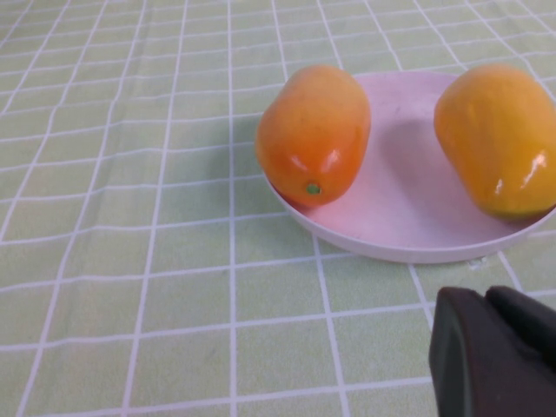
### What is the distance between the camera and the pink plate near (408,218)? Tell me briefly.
Roughly 0.307 m.

